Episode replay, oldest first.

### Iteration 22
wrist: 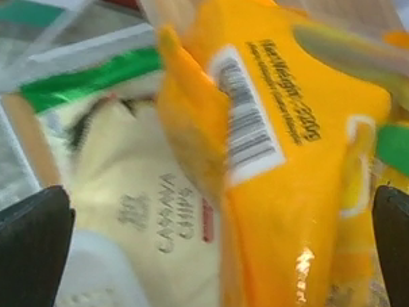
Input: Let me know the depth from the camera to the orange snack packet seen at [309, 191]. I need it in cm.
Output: 15.5 centimetres, roughly.

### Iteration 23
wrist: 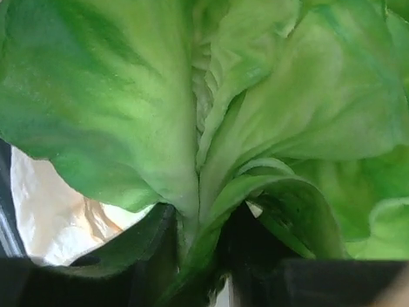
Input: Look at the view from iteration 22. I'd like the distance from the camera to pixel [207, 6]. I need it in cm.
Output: About 19.6 centimetres from the camera.
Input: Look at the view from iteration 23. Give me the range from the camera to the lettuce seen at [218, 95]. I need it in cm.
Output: Roughly 10.7 centimetres from the viewpoint.
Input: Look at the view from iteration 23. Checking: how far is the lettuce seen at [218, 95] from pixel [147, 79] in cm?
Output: 2.2 centimetres or so.
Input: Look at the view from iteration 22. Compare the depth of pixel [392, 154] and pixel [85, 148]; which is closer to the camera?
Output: Pixel [392, 154], by the look of it.
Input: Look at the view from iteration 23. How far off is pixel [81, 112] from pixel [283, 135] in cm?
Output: Close to 6.3 centimetres.
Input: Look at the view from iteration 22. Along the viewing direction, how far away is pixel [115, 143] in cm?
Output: About 42.0 centimetres.
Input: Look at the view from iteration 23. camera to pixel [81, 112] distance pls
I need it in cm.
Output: The depth is 10.5 centimetres.
